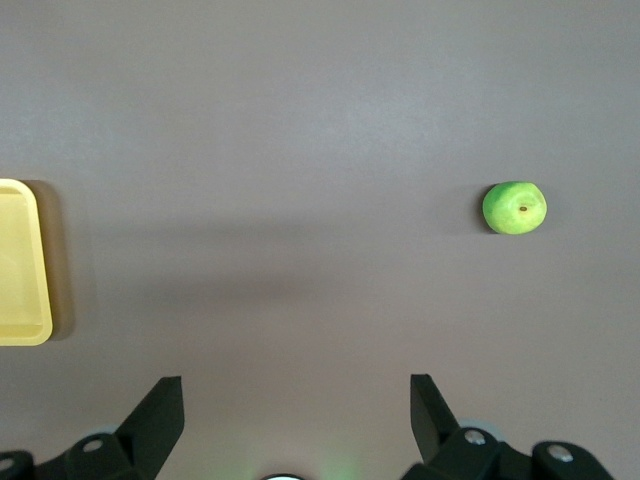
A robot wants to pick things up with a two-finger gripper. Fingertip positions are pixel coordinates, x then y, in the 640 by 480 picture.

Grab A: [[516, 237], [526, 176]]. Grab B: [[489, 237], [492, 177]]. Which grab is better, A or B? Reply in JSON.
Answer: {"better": "A", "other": "slips"}

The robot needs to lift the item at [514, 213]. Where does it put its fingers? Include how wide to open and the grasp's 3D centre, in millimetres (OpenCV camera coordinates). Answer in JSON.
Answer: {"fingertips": [[504, 237], [520, 177]], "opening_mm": 90, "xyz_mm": [278, -49, 564]}

